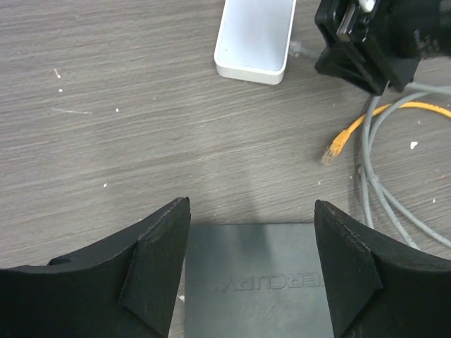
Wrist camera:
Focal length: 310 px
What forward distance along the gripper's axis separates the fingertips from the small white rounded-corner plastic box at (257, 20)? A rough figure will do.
Roughly 22 cm ahead of the tips.
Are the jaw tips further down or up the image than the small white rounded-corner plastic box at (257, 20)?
The jaw tips are further down in the image.
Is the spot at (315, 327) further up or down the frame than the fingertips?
In the frame, the spot at (315, 327) appears further down.
